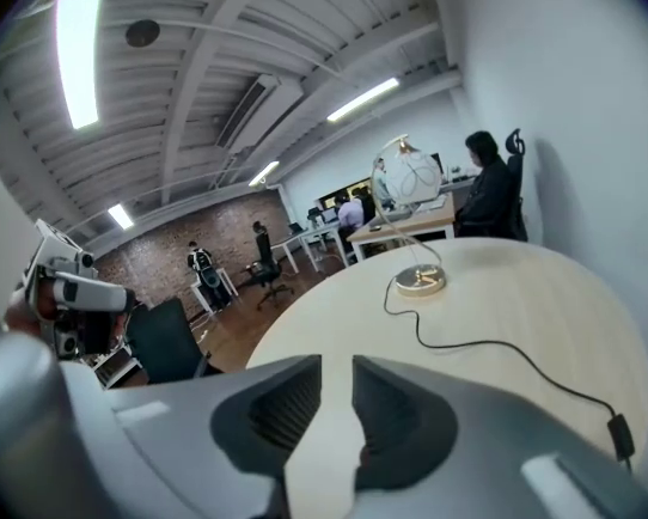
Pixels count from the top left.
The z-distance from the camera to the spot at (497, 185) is 0.82m.
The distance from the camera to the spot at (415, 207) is 1.50m.
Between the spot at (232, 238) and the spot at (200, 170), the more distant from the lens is the spot at (232, 238).
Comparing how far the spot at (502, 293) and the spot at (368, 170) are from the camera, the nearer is the spot at (502, 293).
